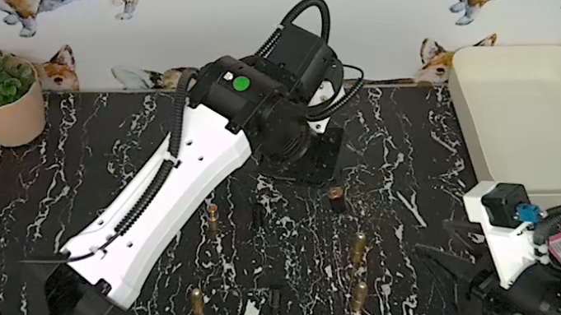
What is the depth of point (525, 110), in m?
1.113
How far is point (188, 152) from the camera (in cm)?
52.9
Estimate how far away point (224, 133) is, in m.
0.533
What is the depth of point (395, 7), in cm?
113.7
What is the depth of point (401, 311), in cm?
93.6
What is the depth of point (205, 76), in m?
0.564
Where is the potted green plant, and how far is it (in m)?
(2, 90), 1.055 m
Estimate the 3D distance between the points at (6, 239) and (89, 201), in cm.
14.6
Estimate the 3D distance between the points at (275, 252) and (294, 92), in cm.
44.0
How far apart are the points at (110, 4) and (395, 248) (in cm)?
66.2
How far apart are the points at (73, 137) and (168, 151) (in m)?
0.706
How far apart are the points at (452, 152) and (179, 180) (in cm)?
74.4
